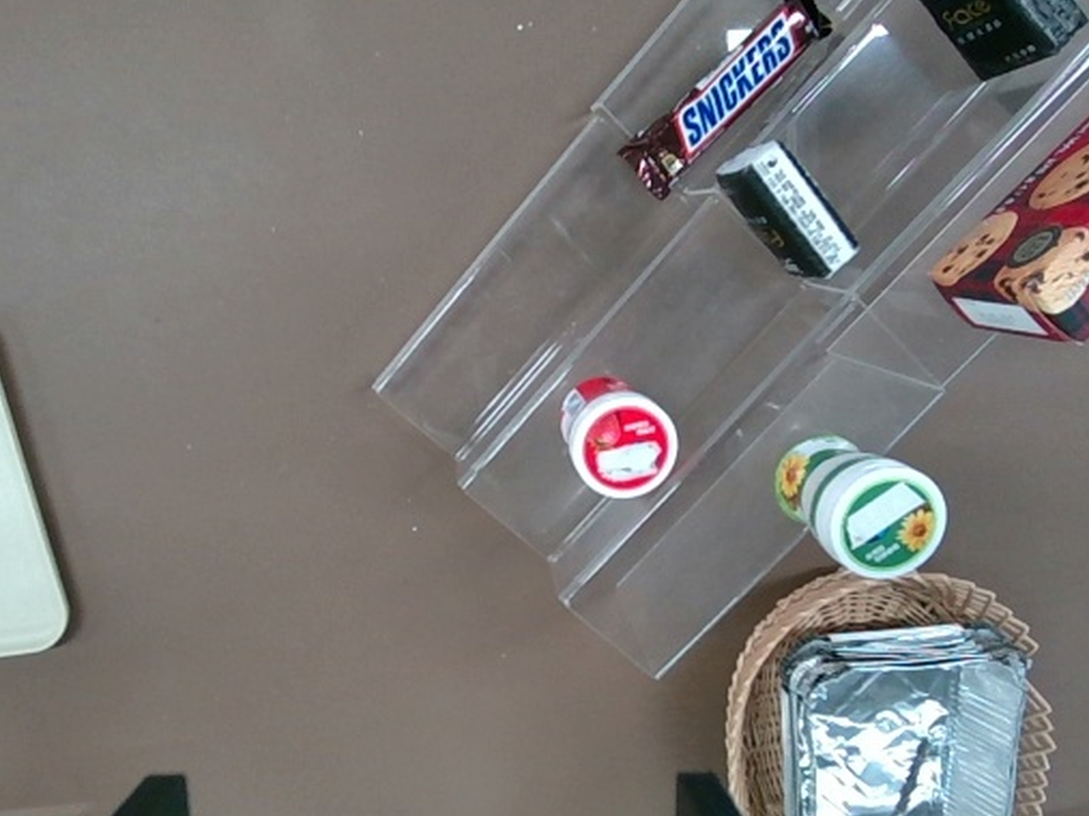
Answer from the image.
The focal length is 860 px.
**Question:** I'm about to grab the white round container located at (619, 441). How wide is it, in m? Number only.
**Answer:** 0.048

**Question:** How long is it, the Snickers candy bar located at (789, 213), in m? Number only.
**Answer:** 0.074

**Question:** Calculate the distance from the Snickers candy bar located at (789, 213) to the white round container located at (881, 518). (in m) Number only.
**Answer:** 0.151

